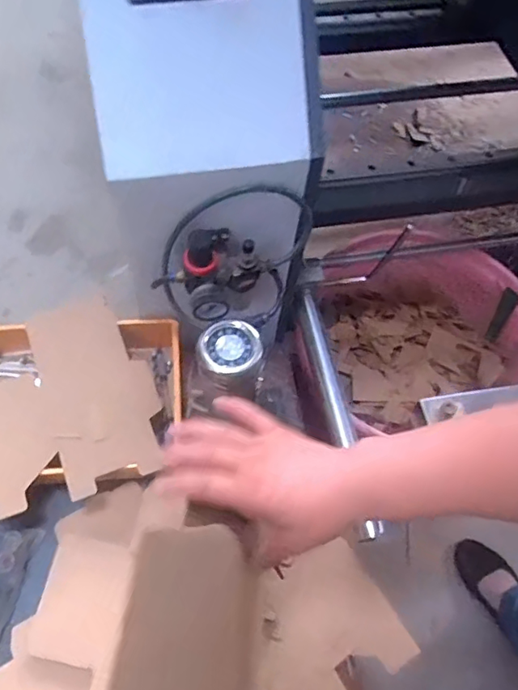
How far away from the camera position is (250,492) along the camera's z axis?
40.0 centimetres

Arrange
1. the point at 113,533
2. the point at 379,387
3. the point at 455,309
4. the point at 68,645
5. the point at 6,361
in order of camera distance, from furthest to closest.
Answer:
the point at 455,309, the point at 379,387, the point at 6,361, the point at 113,533, the point at 68,645

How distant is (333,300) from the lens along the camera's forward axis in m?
1.060

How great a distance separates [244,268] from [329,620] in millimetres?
409

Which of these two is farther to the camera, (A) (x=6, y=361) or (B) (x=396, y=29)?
(B) (x=396, y=29)

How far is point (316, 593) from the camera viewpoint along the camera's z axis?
0.630 m

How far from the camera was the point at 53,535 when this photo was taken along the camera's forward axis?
26.32 inches

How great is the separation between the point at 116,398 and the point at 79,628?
0.267 m

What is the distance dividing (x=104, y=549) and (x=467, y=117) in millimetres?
1683

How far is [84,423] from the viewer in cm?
67.3

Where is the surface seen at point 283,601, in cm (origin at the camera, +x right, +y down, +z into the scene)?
(2.7, 29.1, 62.1)

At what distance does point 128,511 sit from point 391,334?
0.574 metres

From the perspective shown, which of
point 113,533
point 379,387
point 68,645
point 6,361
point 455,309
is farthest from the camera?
point 455,309

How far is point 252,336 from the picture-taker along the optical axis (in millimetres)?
590

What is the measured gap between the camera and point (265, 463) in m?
0.408

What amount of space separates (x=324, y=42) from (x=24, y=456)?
94.3 centimetres

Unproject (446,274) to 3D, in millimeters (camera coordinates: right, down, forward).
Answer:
(345, -130, 1033)

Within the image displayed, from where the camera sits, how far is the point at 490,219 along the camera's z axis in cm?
92.0

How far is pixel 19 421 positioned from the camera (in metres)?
0.675

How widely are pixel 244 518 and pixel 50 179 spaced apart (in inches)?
59.48

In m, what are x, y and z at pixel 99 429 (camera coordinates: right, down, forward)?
(-0.199, 0.106, 0.669)

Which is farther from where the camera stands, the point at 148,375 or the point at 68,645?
the point at 148,375
